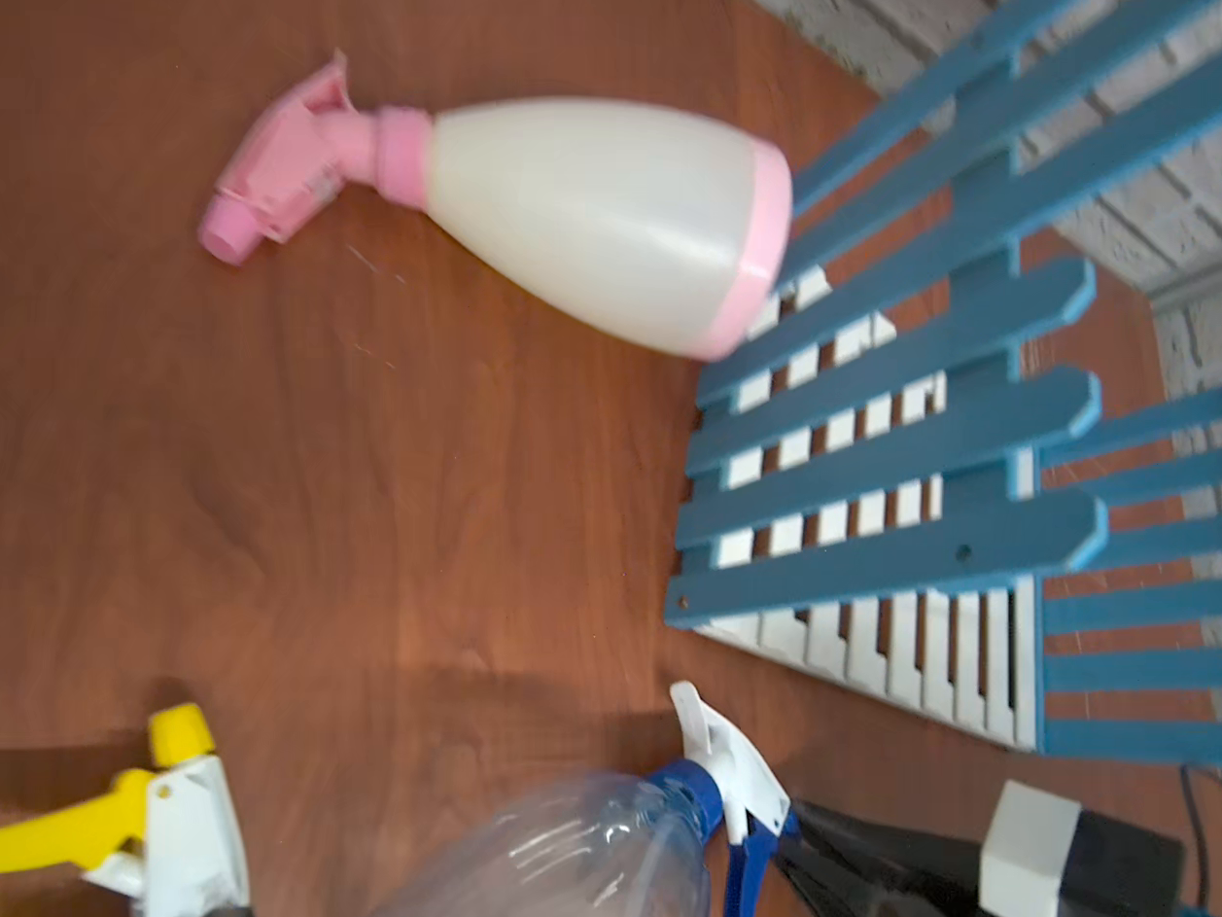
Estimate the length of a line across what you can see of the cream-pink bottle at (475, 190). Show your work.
Actual size ≈ 19.8 cm
Edges: (244, 143), (782, 254)
Size in pixels = √((782 - 244)² + (254 - 143)²) = 549 px
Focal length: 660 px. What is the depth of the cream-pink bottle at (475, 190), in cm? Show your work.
Distance from the camera = focal length × actual size / size in pixels = 660 × 19.8 / 549 = 23.8 cm
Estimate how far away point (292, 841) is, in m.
0.215
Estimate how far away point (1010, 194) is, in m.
0.210
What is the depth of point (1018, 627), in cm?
42.2
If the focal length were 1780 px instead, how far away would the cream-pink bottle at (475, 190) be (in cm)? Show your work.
Distance from the camera = focal length × actual size / size in pixels = 1780 × 19.8 / 549 = 64.2 cm
